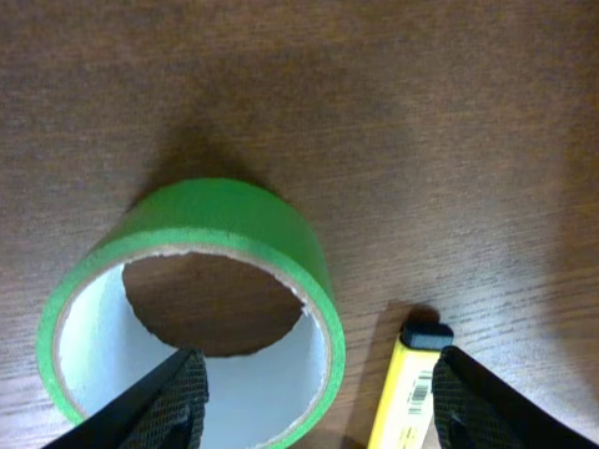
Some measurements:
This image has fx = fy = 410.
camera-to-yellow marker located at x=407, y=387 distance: 17.8 cm
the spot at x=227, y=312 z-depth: 17.5 cm
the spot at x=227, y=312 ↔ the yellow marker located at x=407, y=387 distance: 8.6 cm
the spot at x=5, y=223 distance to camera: 15.8 cm
